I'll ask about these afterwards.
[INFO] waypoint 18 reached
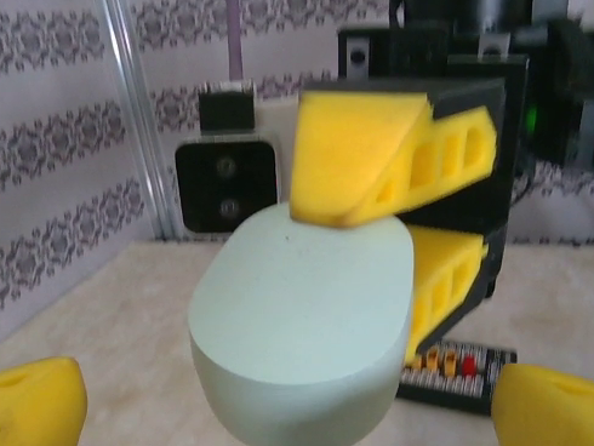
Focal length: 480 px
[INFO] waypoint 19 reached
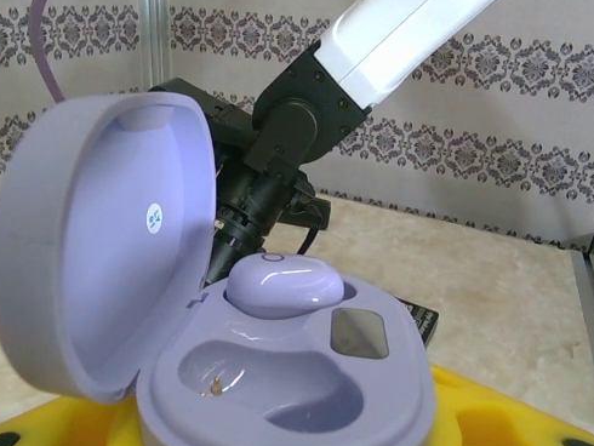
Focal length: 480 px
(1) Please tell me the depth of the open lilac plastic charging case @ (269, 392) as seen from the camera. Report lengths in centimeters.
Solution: ~6.6 cm
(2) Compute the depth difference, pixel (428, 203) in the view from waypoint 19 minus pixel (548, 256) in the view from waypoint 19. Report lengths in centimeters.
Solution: ~15.5 cm
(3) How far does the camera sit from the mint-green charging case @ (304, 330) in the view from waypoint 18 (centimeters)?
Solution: ~8.0 cm
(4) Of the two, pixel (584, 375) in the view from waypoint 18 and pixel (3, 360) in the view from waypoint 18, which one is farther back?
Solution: pixel (3, 360) in the view from waypoint 18
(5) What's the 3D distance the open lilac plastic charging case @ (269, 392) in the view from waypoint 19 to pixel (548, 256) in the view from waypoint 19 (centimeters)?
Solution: ~61.4 cm
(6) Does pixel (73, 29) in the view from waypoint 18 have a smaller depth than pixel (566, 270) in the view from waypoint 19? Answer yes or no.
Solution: no
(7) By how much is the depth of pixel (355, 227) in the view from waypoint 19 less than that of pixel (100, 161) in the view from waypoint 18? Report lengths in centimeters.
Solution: 10.7 cm
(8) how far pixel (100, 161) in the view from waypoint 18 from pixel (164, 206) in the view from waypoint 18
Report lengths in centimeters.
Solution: ~15.3 cm
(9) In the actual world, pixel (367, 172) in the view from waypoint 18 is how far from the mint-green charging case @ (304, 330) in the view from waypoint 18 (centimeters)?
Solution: ~3.9 cm
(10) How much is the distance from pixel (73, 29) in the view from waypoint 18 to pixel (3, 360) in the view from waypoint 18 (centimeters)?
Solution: ~46.5 cm
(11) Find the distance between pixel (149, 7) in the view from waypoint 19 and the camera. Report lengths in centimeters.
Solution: ~77.6 cm
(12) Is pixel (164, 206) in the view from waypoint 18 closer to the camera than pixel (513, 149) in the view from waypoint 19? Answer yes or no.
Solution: no
